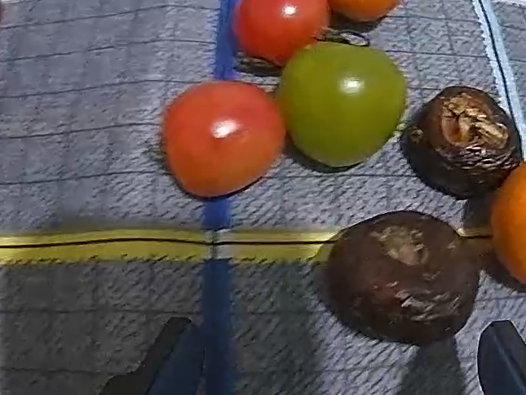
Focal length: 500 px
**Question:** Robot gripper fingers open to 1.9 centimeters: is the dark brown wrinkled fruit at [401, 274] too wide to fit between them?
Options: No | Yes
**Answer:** Yes

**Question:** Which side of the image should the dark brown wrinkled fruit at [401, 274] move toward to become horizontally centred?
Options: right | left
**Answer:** left

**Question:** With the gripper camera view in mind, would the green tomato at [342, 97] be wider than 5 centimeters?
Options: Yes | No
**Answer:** No

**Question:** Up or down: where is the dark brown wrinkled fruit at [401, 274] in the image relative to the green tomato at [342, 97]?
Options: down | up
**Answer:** down

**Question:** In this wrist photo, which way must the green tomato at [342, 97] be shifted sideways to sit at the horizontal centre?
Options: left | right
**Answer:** left

